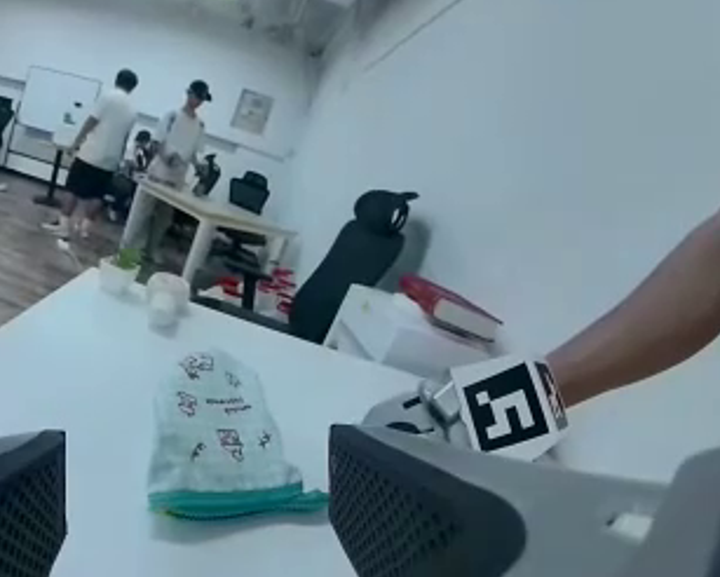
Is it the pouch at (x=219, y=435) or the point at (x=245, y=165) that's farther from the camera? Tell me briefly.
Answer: My answer is the point at (x=245, y=165).
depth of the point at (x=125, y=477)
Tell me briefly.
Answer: It's about 22 centimeters away.
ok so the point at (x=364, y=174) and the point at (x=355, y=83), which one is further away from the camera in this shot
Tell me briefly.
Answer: The point at (x=355, y=83) is the farther one.
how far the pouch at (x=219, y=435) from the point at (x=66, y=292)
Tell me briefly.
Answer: About 34 centimeters apart.
